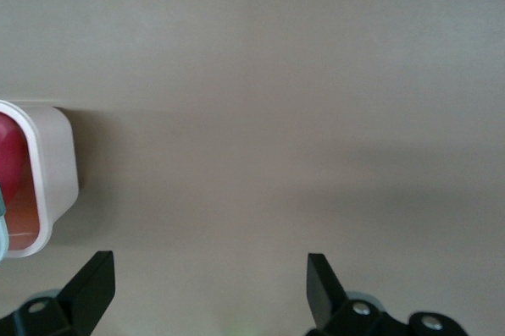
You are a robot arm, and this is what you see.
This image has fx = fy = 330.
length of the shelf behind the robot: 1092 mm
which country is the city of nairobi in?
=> nairobi is in kenya.
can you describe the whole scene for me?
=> most of the view is a smooth, empty grey-beige surface with soft shadows and reflections. a white container with rounded corners is cut off at the left edge, with something dark pink or red inside it. two black gripper fingers with metal screws poke in from the bottom.
Lining up with the point located at (x=1, y=154) — what's the left/right and up/down move for the gripper (cm)? Just the number. Count left and down as positive.
=> [+30.2, -1.2]
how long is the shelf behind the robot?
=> 1092 mm
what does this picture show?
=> a robot gripper's two black fingers over a plain greyish surface, with part of a white container at the left edge.
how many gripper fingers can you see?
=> there are two gripper fingers.
The distance from the gripper fingertips to the box located at (x=58, y=167) is what (cm)? Just the number.
=> 43.5
Give the along-axis distance from the fingertip plane to the point located at (x=1, y=154). Measure in cm. Just the number.
=> 27.9
